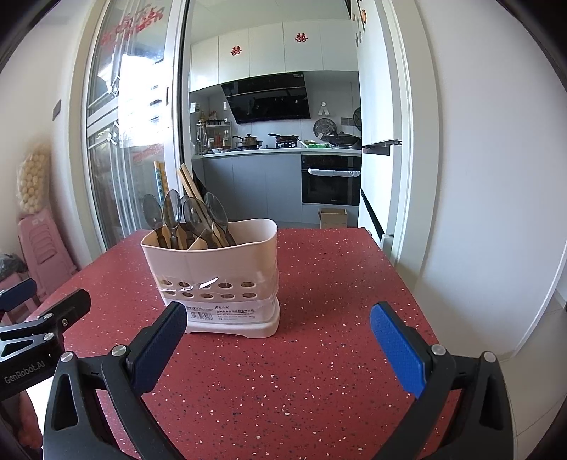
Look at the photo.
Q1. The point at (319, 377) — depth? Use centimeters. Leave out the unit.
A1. 19.9

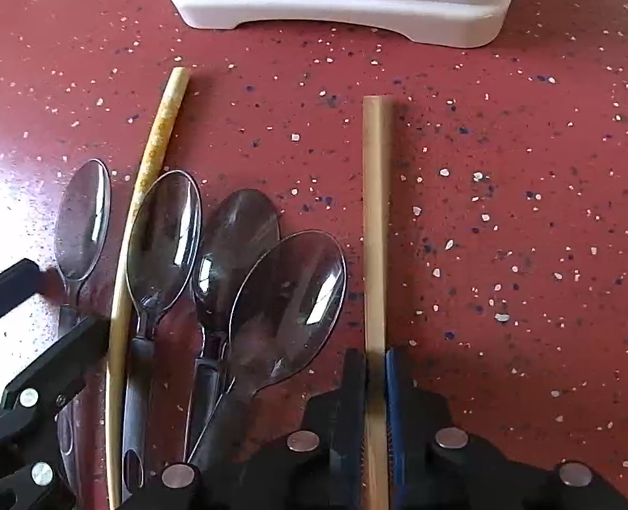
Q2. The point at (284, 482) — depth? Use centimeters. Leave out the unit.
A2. 6.7

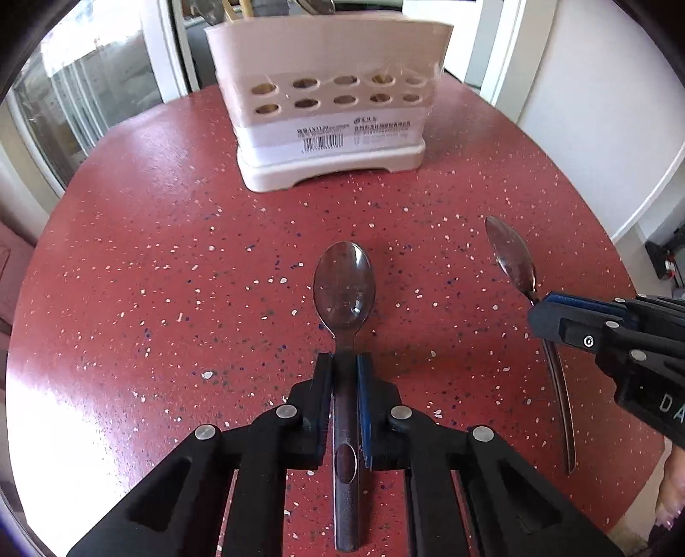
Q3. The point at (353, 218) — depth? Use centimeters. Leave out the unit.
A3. 19.6

